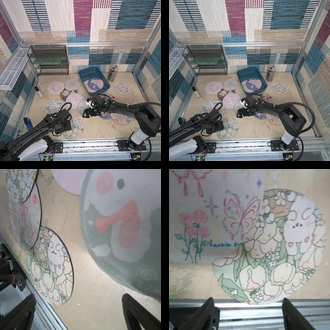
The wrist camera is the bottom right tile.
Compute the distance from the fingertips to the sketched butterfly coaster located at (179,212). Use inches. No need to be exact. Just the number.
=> 5
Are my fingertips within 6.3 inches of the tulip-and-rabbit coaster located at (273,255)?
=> Yes.
